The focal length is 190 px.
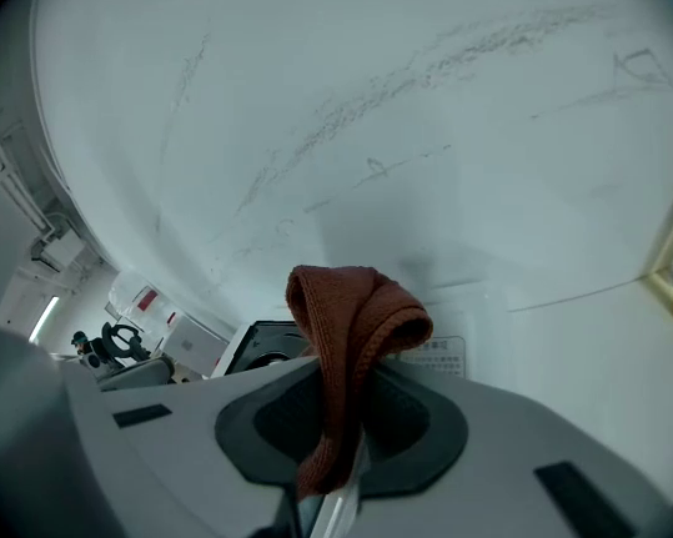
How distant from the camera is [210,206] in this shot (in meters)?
0.174

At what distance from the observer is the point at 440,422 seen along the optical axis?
0.153 ft

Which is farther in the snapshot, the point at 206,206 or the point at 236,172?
the point at 206,206

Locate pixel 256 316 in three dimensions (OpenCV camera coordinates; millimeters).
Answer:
(-180, 107, 403)

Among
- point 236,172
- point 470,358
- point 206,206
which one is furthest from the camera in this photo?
point 206,206

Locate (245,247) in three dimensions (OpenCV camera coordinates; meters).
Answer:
(-0.106, -0.024, 0.207)

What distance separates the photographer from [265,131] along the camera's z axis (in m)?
0.100

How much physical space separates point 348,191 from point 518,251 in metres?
0.124

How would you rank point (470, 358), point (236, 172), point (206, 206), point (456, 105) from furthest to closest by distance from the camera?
1. point (206, 206)
2. point (236, 172)
3. point (470, 358)
4. point (456, 105)

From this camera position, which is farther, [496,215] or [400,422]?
[496,215]

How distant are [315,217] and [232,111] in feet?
0.313

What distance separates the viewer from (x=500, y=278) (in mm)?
118

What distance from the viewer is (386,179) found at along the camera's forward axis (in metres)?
0.100

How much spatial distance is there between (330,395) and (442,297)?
9.8 centimetres

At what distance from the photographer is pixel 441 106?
6.3cm

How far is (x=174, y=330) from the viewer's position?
100.3 cm

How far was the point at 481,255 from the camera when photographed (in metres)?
0.112

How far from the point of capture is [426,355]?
10.0cm

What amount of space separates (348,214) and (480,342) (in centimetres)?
11.6

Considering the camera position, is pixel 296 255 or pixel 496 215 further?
pixel 296 255

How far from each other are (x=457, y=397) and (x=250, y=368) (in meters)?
0.228

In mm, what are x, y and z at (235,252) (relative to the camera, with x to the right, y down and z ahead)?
(-129, -20, 225)

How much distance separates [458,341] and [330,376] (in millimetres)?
75
